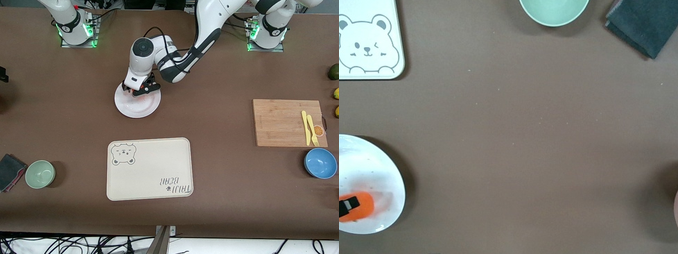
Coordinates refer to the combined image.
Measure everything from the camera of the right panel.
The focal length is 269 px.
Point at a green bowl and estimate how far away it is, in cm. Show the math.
Position in the image: (555, 7)
Edges: (525, 12), (582, 12)
Span in the image = 582 − 525 = 57 px
Actual span ≈ 9.4 cm
Depth = focal length × actual span / span in the image = 269 × 9.4 / 57 = 44.4 cm
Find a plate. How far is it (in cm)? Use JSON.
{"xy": [360, 183], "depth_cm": 57.6}
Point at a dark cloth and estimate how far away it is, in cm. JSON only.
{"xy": [649, 18], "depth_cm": 46.4}
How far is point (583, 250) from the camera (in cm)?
63.4
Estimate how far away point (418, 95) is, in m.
0.526
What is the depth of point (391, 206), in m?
0.576
